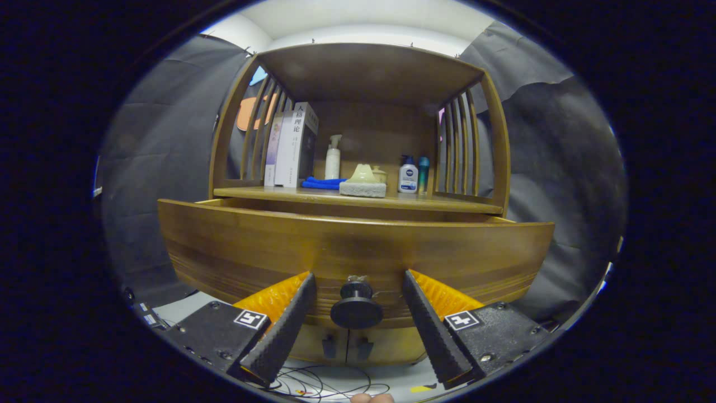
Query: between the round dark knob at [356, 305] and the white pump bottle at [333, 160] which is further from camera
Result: The white pump bottle
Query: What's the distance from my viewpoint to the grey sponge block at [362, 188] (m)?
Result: 0.262 meters
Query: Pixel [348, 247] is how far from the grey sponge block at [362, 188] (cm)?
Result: 13.8 centimeters
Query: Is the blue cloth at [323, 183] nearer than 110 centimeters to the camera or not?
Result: Yes
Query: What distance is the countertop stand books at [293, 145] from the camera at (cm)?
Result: 41.2 centimeters
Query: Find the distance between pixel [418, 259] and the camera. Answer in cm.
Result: 14.5 centimeters
